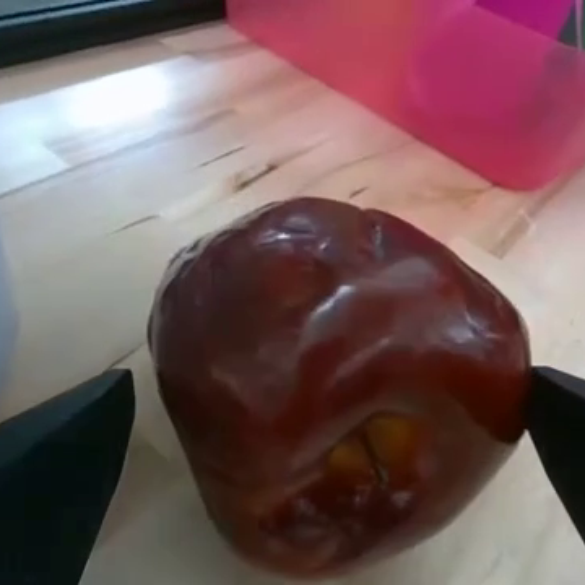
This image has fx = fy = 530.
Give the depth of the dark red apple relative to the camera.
Estimated at 8.2cm.

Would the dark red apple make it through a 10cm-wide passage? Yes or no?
Yes.

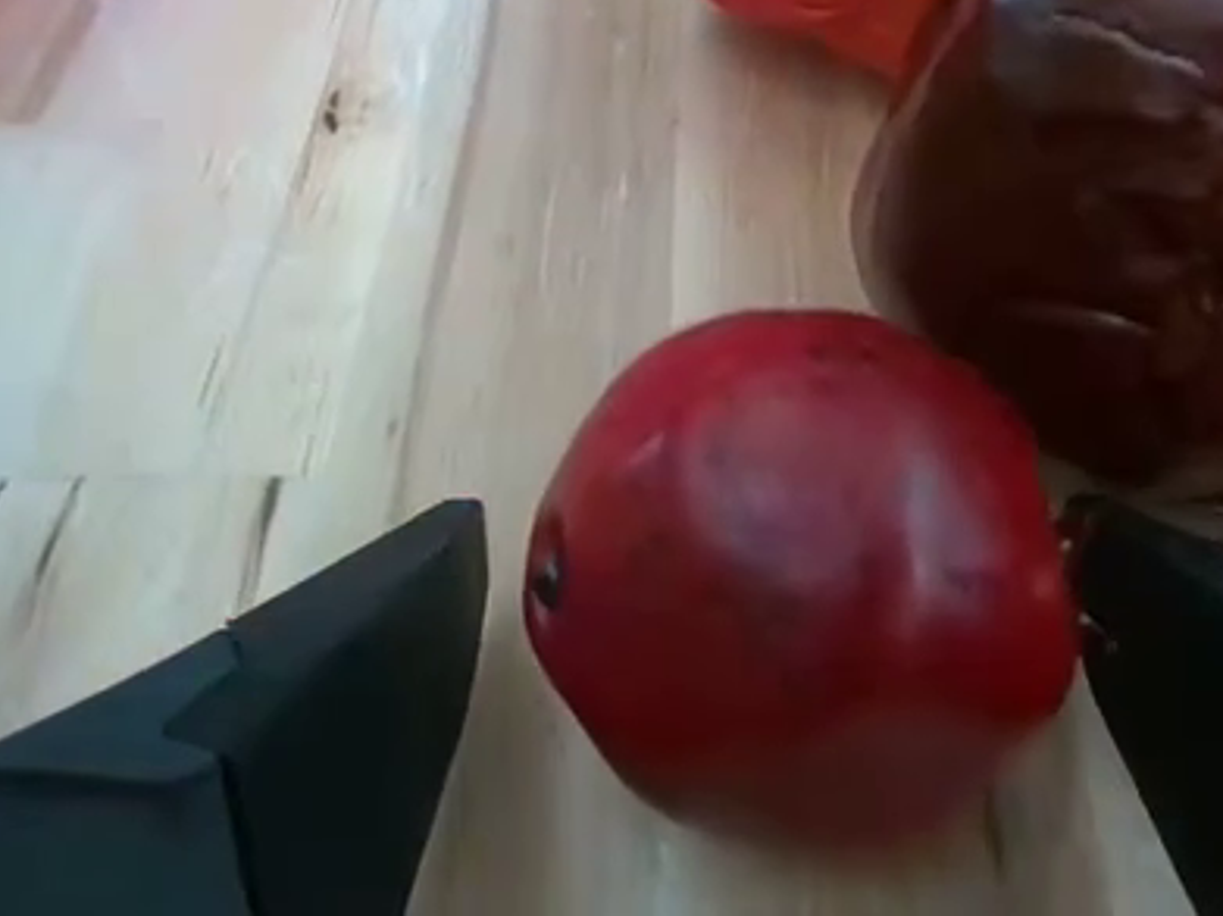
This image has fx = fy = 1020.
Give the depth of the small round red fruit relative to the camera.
Estimated at 7.5cm.

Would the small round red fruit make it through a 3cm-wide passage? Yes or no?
No.

